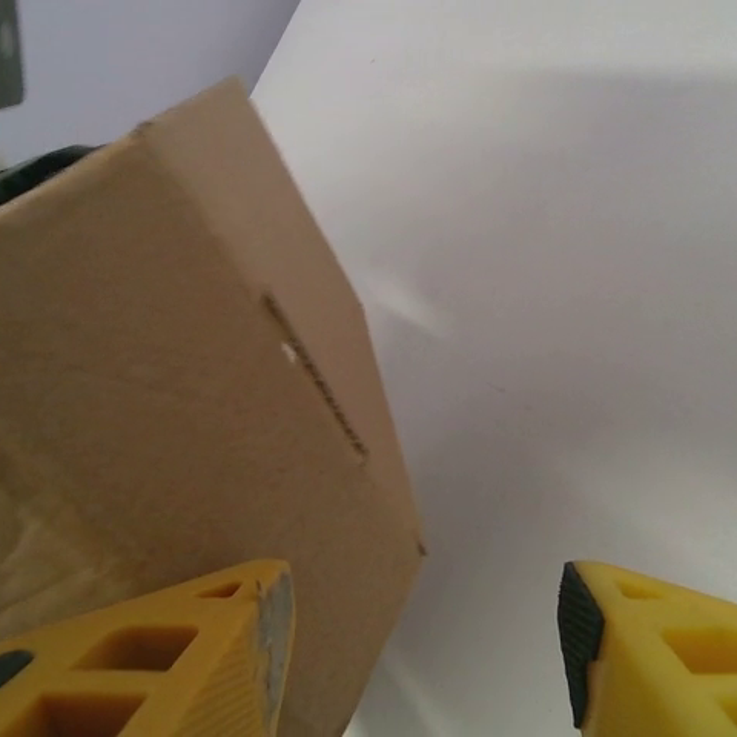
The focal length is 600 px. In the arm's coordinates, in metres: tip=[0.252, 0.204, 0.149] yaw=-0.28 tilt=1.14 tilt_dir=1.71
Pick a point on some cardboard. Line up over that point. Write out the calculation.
Cardboard: at (158, 410)
Going straight down, the gripper lands at: (720, 647)
Error right in the picture ≈ -0.022 m
Error up in the picture ≈ 0.026 m
Picture right, in the arm's axes = (cos(yaw), sin(yaw)) = (cos(-0.28), sin(-0.28)) = (0.961, -0.276)
Picture up, in the arm's axes = (-sin(yaw), cos(yaw)) = (0.276, 0.961)
Move = error right * picture right + error up * picture up = -0.022 * (0.961, -0.276) + 0.026 * (0.276, 0.961) = (-0.014, 0.031) m
New position = tip + move = (0.252, 0.204) + (-0.014, 0.031) = (0.238, 0.235) m
Distance to move = sqrt((-0.014)^2 + 0.031^2) = 0.034 m
Lined up before the move (within 0.02 m)? 0.034 >= 0.02, so no
